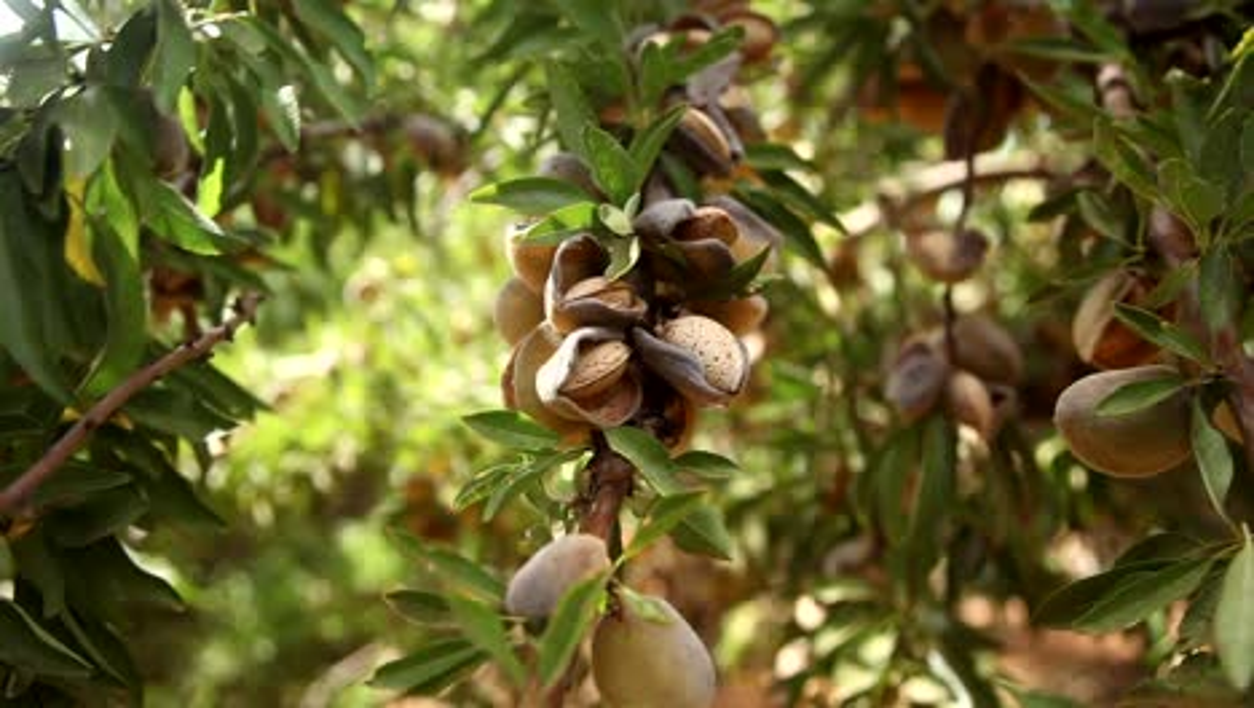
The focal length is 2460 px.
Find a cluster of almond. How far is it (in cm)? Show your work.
Location: (663, 288)
Endpoints: (572, 438), (759, 20)
Apparent size = √((759 - 572)² + (438 - 20)²) = 458 px
Physical size ≈ 12.7 cm
Depth = focal length × physical size / apparent size = 2460 × 12.7 / 458 = 68.2 cm
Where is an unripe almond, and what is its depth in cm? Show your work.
Location: (1124, 430)
Endpoints: (1054, 408), (1191, 446)
Apparent size = √((1191 - 1054)² + (446 - 408)²) = 142 px
Physical size ≈ 4.0 cm
Depth = focal length × physical size / apparent size = 2460 × 4.0 / 142 = 69.3 cm
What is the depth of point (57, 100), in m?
0.69
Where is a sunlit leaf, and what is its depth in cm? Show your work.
Location: (1212, 457)
Endpoints: (1196, 400), (1225, 516)
Apparent size = √((1225 - 1196)² + (516 - 400)²) = 120 px
Physical size ≈ 3.2 cm
Depth = focal length × physical size / apparent size = 2460 × 3.2 / 120 = 65.6 cm
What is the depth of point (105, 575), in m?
0.76
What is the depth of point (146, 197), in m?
0.71
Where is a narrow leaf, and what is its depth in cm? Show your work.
Location: (1142, 596)
Endpoints: (1078, 628), (1209, 561)
Apparent size = √((1209 - 1078)² + (628 - 561)²) = 147 px
Physical size ≈ 4.0 cm
Depth = focal length × physical size / apparent size = 2460 × 4.0 / 147 = 66.9 cm
